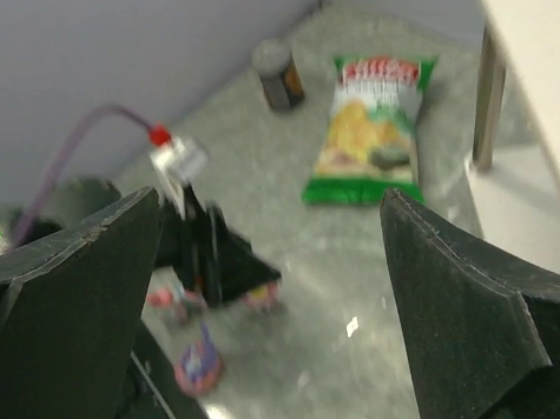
how wide would u say the red-dotted purple toy seen at [199, 367] is Around 54 mm.
depth from camera for the red-dotted purple toy seen at [199, 367] Around 581 mm.
